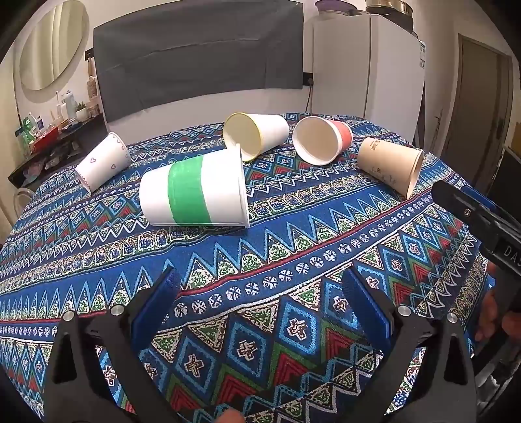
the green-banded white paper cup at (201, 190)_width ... 5.5 cm
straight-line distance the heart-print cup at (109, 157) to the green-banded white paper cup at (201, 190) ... 23.0 cm
